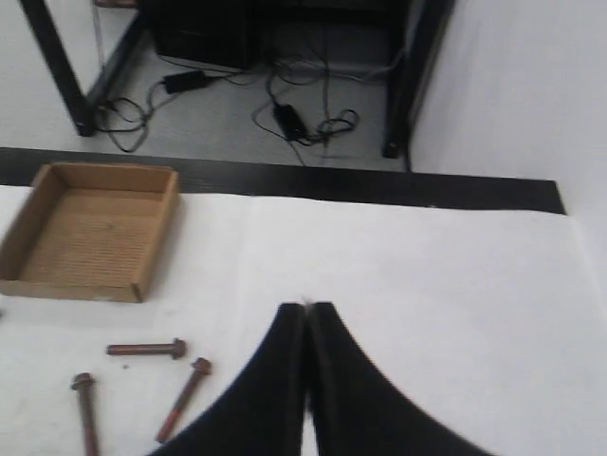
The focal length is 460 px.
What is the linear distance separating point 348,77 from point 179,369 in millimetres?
1659

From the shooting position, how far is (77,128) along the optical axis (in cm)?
164.5

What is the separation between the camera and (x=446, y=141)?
1146 millimetres

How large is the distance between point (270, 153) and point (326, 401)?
5.221 feet

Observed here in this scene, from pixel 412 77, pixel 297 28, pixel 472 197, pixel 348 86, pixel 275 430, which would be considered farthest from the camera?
pixel 297 28

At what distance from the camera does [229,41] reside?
183.1 centimetres

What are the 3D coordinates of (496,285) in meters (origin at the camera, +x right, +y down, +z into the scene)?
(0.207, 0.085, 0.503)

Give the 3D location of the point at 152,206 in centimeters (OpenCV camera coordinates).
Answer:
(-18.3, 0.1, 56.3)

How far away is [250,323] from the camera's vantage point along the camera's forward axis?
0.47m

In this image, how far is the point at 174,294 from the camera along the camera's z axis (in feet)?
1.61

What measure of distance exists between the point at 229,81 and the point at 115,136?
0.51 m

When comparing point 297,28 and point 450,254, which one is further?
point 297,28

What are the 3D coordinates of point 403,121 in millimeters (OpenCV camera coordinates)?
(327, -278, 1528)

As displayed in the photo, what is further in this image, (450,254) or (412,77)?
(412,77)

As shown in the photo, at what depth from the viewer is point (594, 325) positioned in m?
0.48

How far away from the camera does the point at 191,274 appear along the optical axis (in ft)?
1.67

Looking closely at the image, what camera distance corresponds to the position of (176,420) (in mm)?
410

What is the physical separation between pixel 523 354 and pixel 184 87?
167.6 cm

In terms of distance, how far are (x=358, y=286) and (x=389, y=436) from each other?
44.3 centimetres

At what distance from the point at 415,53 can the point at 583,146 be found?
33.84 inches

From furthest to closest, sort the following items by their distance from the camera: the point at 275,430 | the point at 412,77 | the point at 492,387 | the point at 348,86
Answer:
the point at 348,86 > the point at 412,77 > the point at 492,387 > the point at 275,430

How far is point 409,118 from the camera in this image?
1550mm

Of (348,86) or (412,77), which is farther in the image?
(348,86)
